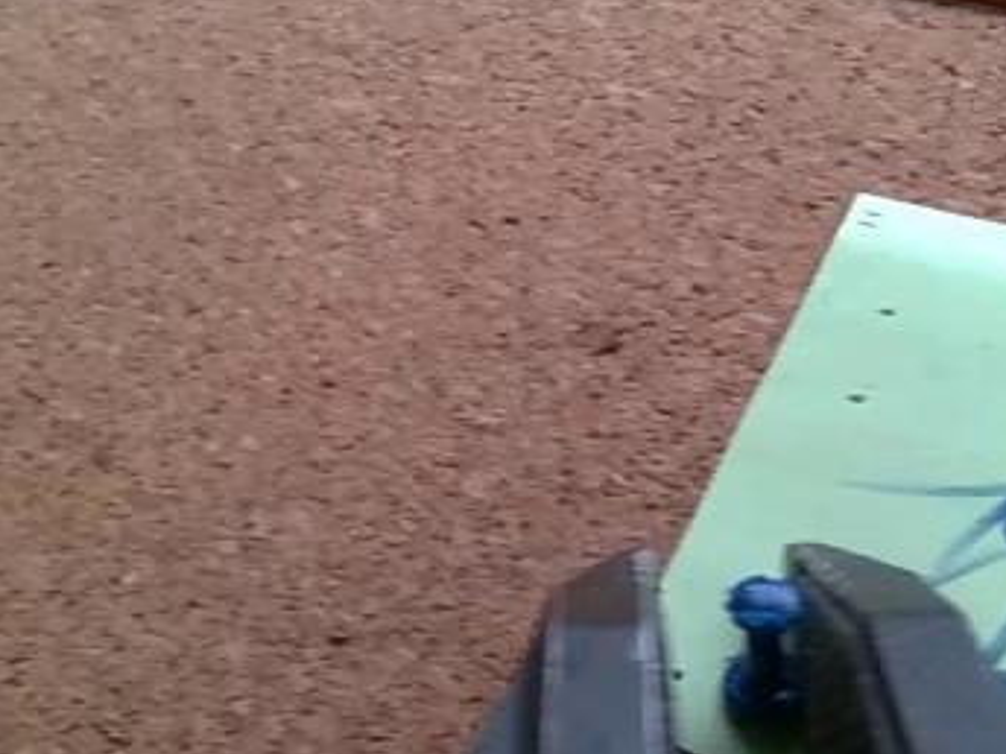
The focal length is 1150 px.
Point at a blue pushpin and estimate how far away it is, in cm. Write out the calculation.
Position in the image: (764, 603)
Endpoints: (764, 577), (764, 726)
Size in pixels = 726 - 577 = 149 px
Actual size ~ 1.3 cm
Distance from the camera = focal length * actual size / size in pixels = 1150 * 1.3 / 149 = 10.0 cm
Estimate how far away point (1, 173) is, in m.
0.154
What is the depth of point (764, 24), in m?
0.157
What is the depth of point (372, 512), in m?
0.115
